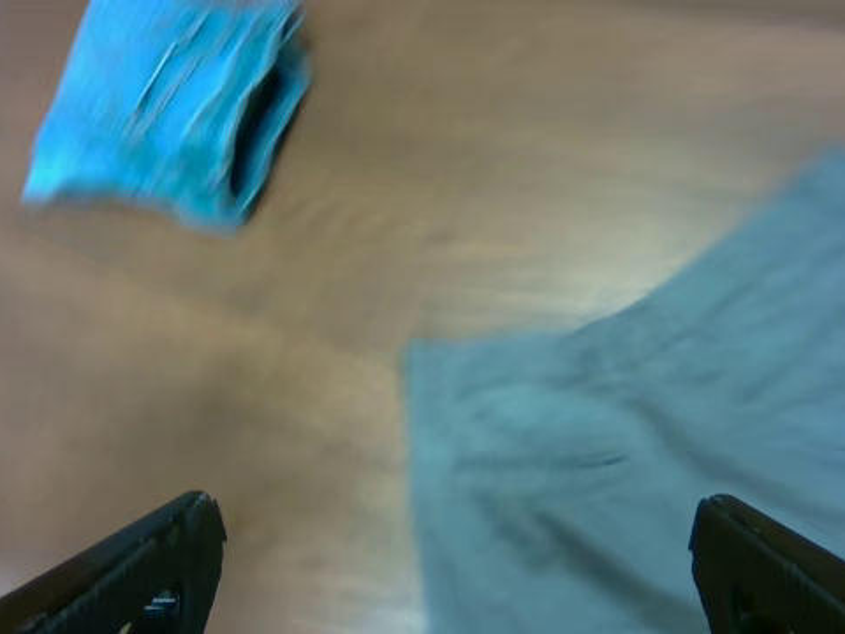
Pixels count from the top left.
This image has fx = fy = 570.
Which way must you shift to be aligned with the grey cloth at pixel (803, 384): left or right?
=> Right.
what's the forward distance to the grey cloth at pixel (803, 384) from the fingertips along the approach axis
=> Approximately 11.0in.
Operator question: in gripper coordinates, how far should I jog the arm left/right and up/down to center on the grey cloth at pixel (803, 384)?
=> Right: 9.7in; down: 5.6in.
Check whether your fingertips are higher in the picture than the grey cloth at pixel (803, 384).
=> No.
